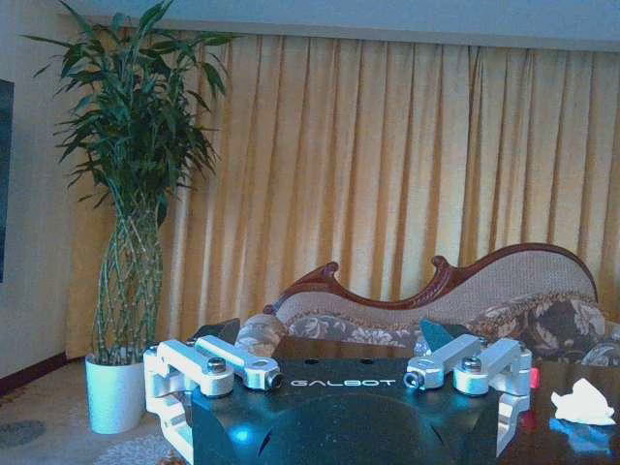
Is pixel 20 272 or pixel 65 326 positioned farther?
pixel 65 326

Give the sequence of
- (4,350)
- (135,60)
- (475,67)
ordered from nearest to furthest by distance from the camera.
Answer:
(135,60) → (4,350) → (475,67)

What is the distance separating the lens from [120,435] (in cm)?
182.4

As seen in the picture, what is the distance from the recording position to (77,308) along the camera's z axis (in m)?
2.618

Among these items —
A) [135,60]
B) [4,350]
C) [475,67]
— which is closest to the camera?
[135,60]

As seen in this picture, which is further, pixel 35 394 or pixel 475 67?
pixel 475 67

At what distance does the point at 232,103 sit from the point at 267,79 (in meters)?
0.283

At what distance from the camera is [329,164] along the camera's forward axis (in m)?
2.542

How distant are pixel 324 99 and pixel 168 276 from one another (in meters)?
1.589

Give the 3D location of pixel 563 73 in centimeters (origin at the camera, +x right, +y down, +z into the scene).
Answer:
(165.9, -108.4, 248.9)

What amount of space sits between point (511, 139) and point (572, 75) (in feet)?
1.872

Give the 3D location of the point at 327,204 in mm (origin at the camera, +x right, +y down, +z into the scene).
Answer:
(109, -217, 2541)

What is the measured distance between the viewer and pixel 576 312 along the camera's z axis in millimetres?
1668

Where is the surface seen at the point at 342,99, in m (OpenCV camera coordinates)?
(0.207, -0.923, 2.539)

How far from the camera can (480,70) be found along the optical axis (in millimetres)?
2508

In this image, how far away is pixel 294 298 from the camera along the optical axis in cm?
198.8

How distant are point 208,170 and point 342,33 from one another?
125.4 cm

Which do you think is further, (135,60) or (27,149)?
(27,149)

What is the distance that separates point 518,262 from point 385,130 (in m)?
1.169

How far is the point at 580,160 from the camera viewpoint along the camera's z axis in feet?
8.137

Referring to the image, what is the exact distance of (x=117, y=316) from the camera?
2032mm

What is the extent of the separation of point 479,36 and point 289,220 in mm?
1647

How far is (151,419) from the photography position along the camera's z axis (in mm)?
1890
